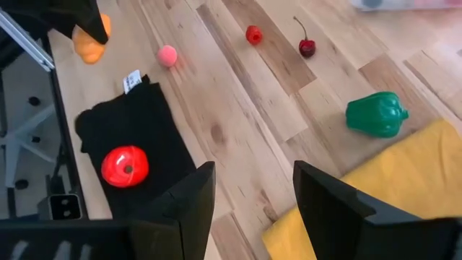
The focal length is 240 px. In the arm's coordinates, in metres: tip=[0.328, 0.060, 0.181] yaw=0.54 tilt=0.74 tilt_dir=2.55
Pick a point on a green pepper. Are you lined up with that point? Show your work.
Green pepper: pixel (376, 114)
Going straight down, the gripper lands at: (302, 189)
Gap right in the image: about 0.083 m
Gap up in the image: about 0.072 m
Image right, in the arm's axes = (cos(yaw), sin(yaw)) = (cos(0.54), sin(0.54)) = (0.858, 0.514)
Image up, in the arm's axes = (-sin(yaw), cos(yaw)) = (-0.514, 0.858)
Move = gap right * image right + gap up * image up = 0.083 * (0.858, 0.514) + 0.072 * (-0.514, 0.858) = (0.034, 0.104) m
Target = tip + move = (0.328, 0.060) + (0.034, 0.104) = (0.362, 0.164) m
Length of the move = sqrt(0.034^2 + 0.104^2) = 0.109 m
Lined up (within 0.02 m)? 0.109 >= 0.02, so no
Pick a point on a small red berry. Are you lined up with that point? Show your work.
Small red berry: pixel (253, 34)
Going straight down, the gripper lands at: (302, 189)
Gap right in the image: about -0.046 m
Gap up in the image: about 0.214 m
Image right, in the arm's axes = (cos(yaw), sin(yaw)) = (cos(0.54), sin(0.54)) = (0.858, 0.514)
Image up, in the arm's axes = (-sin(yaw), cos(yaw)) = (-0.514, 0.858)
Move = gap right * image right + gap up * image up = -0.046 * (0.858, 0.514) + 0.214 * (-0.514, 0.858) = (-0.149, 0.160) m
Target = tip + move = (0.328, 0.060) + (-0.149, 0.160) = (0.179, 0.220) m
Length of the move = sqrt((-0.149)^2 + 0.160^2) = 0.219 m
Lined up (within 0.02 m)? 0.219 >= 0.02, so no
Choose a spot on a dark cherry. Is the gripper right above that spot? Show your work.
Dark cherry: pixel (307, 47)
Going straight down, the gripper lands at: (302, 189)
Gap right in the image: about 0.023 m
Gap up in the image: about 0.180 m
Image right, in the arm's axes = (cos(yaw), sin(yaw)) = (cos(0.54), sin(0.54)) = (0.858, 0.514)
Image up, in the arm's axes = (-sin(yaw), cos(yaw)) = (-0.514, 0.858)
Move = gap right * image right + gap up * image up = 0.023 * (0.858, 0.514) + 0.180 * (-0.514, 0.858) = (-0.073, 0.166) m
Target = tip + move = (0.328, 0.060) + (-0.073, 0.166) = (0.255, 0.226) m
Length of the move = sqrt((-0.073)^2 + 0.166^2) = 0.181 m
Lined up (within 0.02 m)? 0.181 >= 0.02, so no
